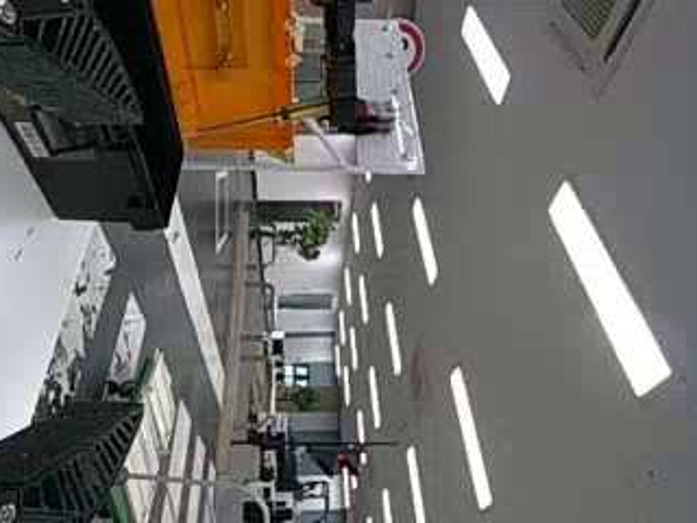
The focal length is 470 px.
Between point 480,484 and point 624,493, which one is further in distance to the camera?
point 480,484

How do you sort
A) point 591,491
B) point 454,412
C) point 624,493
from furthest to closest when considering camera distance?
point 454,412, point 591,491, point 624,493

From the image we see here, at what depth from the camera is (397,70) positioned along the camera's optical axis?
1.614m

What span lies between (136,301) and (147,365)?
549 millimetres

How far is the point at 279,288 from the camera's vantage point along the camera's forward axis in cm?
1060.1

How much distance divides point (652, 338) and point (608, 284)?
373mm

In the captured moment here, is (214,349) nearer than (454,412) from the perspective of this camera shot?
No

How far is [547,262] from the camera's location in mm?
3264

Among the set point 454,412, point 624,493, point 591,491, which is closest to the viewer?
point 624,493

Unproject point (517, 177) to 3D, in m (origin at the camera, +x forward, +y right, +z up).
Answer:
(3.742, 1.298, 0.650)

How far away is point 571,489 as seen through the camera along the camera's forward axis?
2.924 meters

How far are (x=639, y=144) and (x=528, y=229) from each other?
1208 mm

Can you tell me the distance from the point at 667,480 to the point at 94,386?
9.206ft

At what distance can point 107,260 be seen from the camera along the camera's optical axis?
2626 millimetres

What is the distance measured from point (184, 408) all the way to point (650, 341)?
3.836m

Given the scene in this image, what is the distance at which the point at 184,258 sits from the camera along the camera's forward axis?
4468 mm

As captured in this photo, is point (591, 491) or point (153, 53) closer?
point (153, 53)

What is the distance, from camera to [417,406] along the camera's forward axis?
257.83 inches

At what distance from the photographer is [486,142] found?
434.9 cm

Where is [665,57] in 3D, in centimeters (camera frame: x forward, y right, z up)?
(226.0, 145.7, 94.2)

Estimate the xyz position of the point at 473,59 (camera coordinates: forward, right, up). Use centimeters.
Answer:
(473.9, 122.8, 199.5)

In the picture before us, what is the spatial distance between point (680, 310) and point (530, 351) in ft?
4.638

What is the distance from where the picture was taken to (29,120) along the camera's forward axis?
482 millimetres
